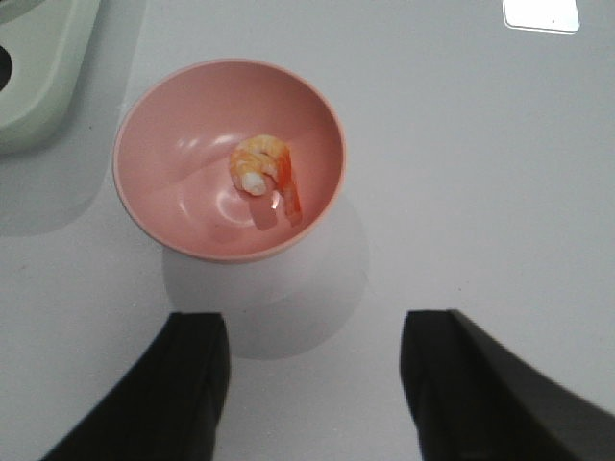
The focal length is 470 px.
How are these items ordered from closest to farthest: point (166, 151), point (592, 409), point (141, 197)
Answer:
point (592, 409) → point (141, 197) → point (166, 151)

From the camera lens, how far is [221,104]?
316 mm

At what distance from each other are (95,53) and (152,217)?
0.18 m

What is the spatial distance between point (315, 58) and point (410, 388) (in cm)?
32.4

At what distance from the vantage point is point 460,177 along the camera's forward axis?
1.134 feet

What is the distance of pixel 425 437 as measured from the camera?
0.10 metres

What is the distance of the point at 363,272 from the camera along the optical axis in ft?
1.03

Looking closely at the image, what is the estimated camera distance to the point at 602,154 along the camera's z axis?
359 millimetres

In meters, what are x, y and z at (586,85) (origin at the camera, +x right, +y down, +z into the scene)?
(0.226, -0.107, 0.383)

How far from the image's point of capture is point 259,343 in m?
0.29

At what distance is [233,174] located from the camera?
311mm

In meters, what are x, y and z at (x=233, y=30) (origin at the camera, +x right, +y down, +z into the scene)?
(-0.058, -0.154, 0.388)

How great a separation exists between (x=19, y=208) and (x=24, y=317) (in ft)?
0.25

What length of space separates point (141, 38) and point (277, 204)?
18.8 centimetres

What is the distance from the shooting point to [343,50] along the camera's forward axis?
385 mm

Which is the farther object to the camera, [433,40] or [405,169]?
[433,40]

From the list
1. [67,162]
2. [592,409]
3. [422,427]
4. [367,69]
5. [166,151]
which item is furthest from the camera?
[367,69]

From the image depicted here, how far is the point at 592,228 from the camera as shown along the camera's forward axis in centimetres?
33.5

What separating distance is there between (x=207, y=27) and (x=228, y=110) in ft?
0.36

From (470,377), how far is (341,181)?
19.1 cm

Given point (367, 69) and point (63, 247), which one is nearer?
point (63, 247)

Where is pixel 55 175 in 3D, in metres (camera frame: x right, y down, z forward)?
(-0.173, -0.031, 0.332)
